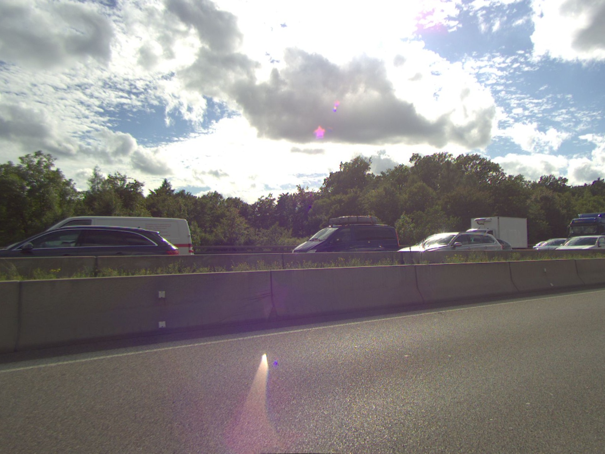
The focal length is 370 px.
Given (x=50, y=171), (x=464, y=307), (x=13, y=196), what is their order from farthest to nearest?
(x=50, y=171) > (x=13, y=196) > (x=464, y=307)

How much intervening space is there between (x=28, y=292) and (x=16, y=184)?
2891 centimetres

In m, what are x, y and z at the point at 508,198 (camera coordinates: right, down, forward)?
(34.49, -4.51, 62.54)

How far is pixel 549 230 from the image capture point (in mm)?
63928

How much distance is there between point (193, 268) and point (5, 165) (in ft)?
112

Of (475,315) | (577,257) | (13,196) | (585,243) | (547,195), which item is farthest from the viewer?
(547,195)

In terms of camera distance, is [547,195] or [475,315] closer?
[475,315]

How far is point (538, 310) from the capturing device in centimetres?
736

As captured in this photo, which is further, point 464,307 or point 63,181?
point 63,181

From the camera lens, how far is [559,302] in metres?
8.10

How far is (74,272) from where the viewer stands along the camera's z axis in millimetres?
5955

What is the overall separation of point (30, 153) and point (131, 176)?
7.84 m

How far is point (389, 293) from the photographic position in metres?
7.68

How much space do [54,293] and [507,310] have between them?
7.49 metres

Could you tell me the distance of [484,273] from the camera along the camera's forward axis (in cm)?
945

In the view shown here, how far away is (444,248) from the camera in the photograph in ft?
35.0

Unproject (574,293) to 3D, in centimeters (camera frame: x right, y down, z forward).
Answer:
(687, 160, 940)

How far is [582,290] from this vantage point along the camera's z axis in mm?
9771

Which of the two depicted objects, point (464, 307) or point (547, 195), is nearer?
point (464, 307)

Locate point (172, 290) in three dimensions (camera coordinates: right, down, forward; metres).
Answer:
(-1.97, 0.93, 5.63)

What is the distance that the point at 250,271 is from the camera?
6.27m

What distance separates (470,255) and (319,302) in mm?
5431

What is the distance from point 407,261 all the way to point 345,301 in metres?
2.07
